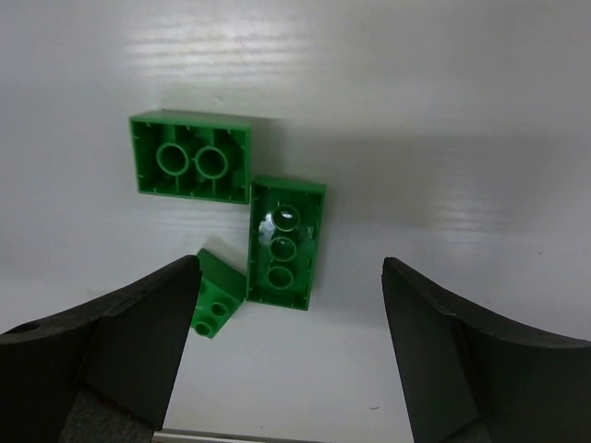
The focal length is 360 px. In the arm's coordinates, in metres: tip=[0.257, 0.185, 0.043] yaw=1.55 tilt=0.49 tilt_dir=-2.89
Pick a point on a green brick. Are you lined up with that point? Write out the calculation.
Green brick: pixel (223, 291)
Where the gripper would land: (296, 245)
Offset right in the image ≈ -0.035 m
Offset up in the image ≈ -0.023 m
Image right, in the arm's axes = (cos(yaw), sin(yaw)) = (cos(1.55), sin(1.55)) = (0.021, 1.000)
Image up, in the arm's axes = (-sin(yaw), cos(yaw)) = (-1.000, 0.021)
Move = offset right × image right + offset up × image up = -0.035 × (0.021, 1.000) + (-0.023) × (-1.000, 0.021) = (0.022, -0.035) m
New position = tip + move = (0.257, 0.185) + (0.022, -0.035) = (0.279, 0.150) m
Length of the move = √(0.022² + (-0.035)²) = 0.041 m
Lined up (within 0.02 m)? 0.041 ≥ 0.02, so no
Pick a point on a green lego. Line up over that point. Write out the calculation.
Green lego: pixel (286, 209)
Where the gripper would land: (296, 245)
Offset right in the image ≈ -0.004 m
Offset up in the image ≈ 0.017 m
Image right, in the arm's axes = (cos(yaw), sin(yaw)) = (cos(1.55), sin(1.55)) = (0.021, 1.000)
Image up, in the arm's axes = (-sin(yaw), cos(yaw)) = (-1.000, 0.021)
Move = offset right × image right + offset up × image up = -0.004 × (0.021, 1.000) + 0.017 × (-1.000, 0.021) = (-0.017, -0.004) m
New position = tip + move = (0.257, 0.185) + (-0.017, -0.004) = (0.240, 0.181) m
Length of the move = √((-0.017)² + (-0.004)²) = 0.017 m
Lined up before moving (within 0.02 m)? 0.017 < 0.02, so yes
